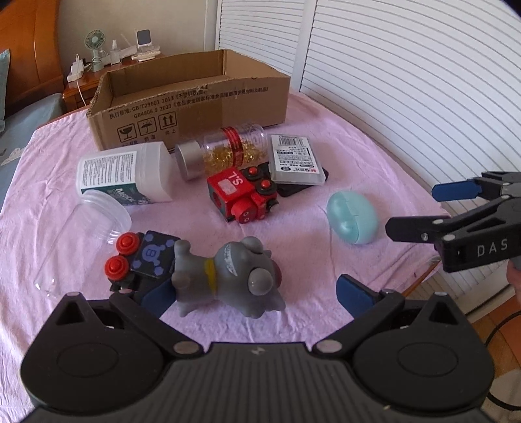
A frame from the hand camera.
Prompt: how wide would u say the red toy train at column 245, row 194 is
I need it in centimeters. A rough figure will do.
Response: 6 centimetres

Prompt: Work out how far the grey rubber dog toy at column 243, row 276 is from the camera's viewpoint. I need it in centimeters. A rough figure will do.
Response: 13 centimetres

